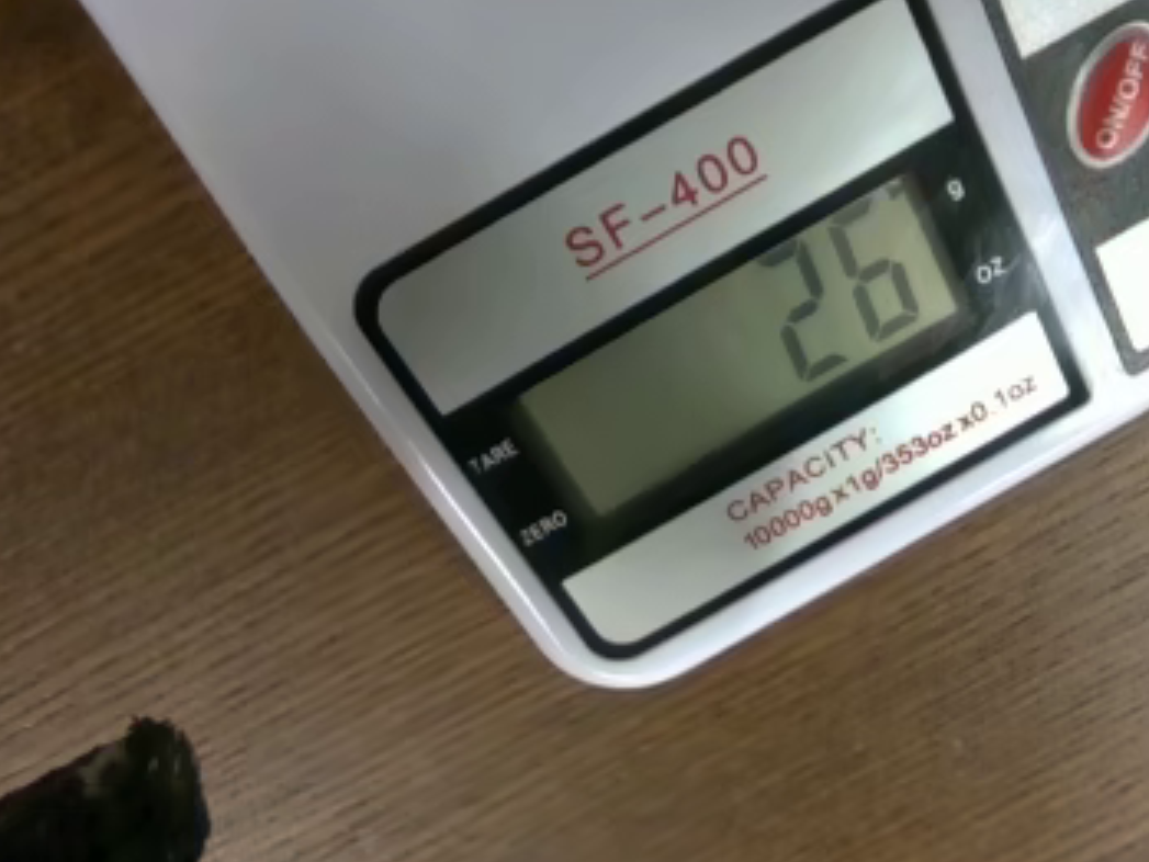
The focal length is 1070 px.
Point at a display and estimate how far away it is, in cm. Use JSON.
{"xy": [841, 294], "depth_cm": 12.1}
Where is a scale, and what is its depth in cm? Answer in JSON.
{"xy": [775, 159], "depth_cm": 11.4}
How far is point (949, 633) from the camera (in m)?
0.155
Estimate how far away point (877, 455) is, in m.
0.129
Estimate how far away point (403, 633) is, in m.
0.145
